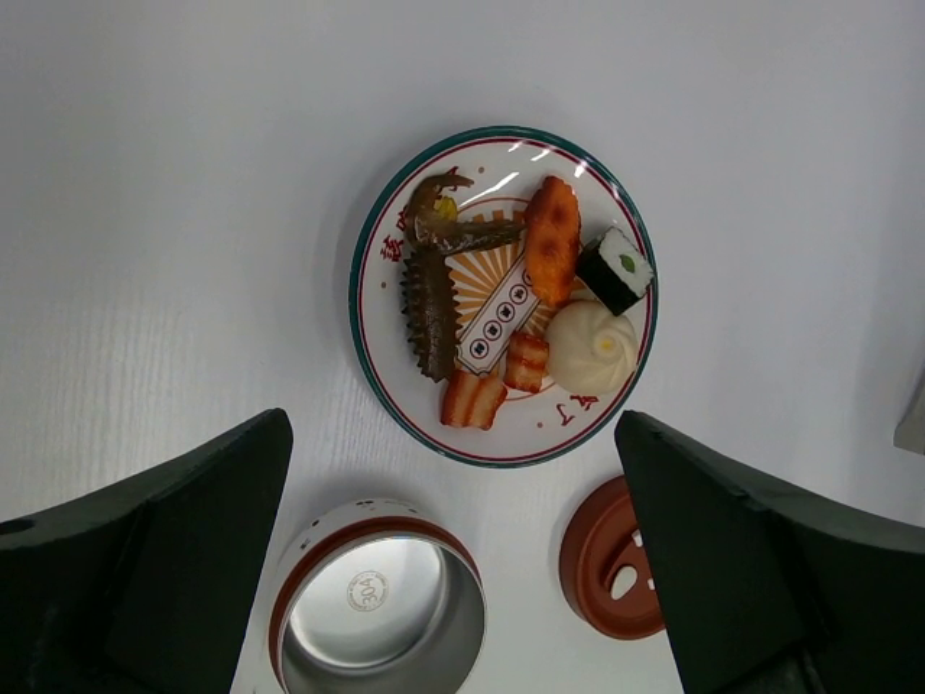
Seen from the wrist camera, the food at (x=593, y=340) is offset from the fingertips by eight centimetres to the right.
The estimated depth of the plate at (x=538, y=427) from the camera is thirty-six centimetres.
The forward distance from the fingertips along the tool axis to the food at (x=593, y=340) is fourteen centimetres.
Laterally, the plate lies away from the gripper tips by five centimetres to the right.
